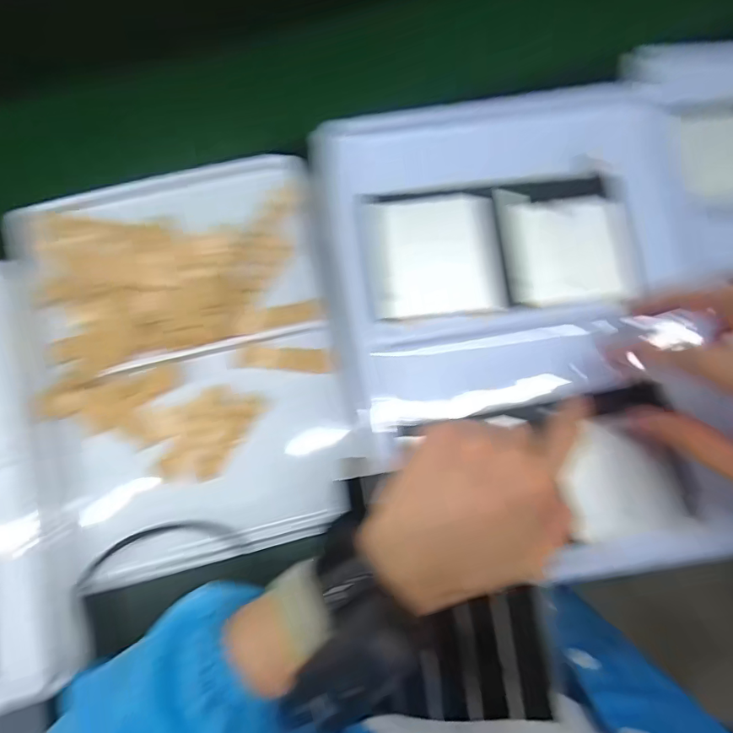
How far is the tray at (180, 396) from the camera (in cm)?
39.4
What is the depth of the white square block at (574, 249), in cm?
32.9
